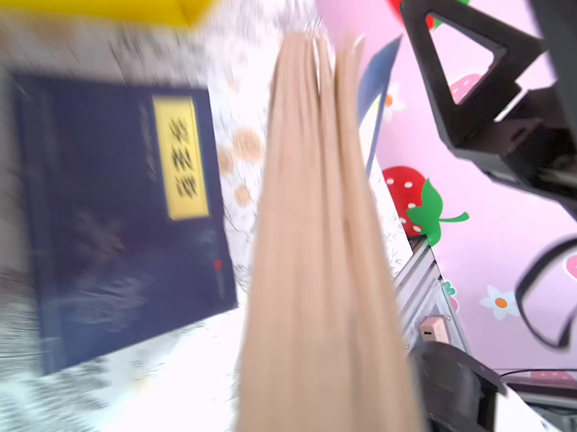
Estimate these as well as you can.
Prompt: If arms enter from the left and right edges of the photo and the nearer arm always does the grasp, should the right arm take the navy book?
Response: no

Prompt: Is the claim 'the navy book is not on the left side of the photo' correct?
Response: no

